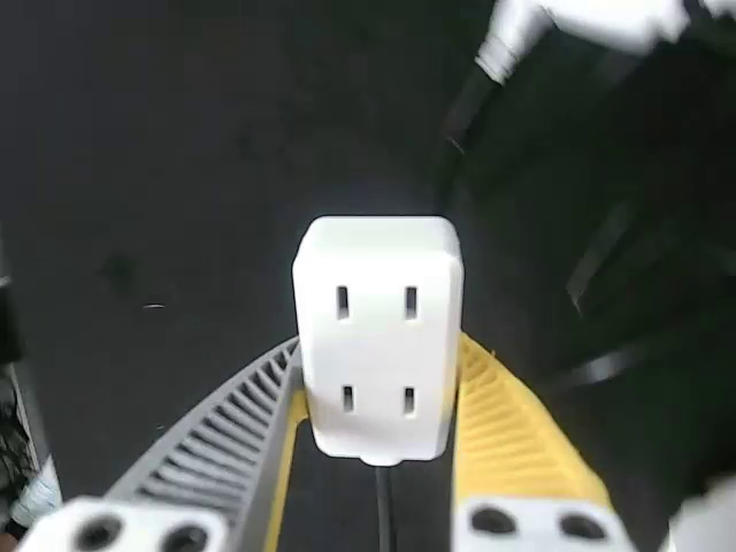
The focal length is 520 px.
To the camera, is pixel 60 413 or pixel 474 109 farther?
pixel 60 413

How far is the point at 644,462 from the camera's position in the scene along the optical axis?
0.26 metres

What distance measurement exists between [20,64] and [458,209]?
359mm

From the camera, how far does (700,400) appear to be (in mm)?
248

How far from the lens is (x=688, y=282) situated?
0.805 feet

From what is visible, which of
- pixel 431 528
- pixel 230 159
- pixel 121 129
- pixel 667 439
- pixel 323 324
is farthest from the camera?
pixel 121 129

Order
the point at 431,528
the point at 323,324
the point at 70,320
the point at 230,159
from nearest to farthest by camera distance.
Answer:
the point at 323,324 < the point at 431,528 < the point at 230,159 < the point at 70,320

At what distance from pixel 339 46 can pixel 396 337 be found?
24.6 centimetres

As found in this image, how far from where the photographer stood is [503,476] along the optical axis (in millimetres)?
83

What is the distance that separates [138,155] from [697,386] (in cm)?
36.0

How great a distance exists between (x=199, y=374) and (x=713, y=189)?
1.041 ft

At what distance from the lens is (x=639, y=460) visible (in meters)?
0.26

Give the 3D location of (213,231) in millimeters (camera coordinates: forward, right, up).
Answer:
(346, -94, 25)

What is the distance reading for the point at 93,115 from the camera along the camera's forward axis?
1.241 feet

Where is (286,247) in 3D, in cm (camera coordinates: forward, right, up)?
(32.6, -4.3, 1.4)

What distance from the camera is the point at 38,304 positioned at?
417mm

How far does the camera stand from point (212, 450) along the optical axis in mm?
89

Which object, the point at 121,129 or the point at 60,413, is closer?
the point at 121,129

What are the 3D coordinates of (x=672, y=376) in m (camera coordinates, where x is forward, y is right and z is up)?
(0.252, 0.152, -0.051)

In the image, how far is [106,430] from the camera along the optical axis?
403 mm

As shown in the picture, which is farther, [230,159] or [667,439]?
[230,159]

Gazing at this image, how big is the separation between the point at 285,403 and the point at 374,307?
0.085 ft

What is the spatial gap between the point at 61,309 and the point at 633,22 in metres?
0.42
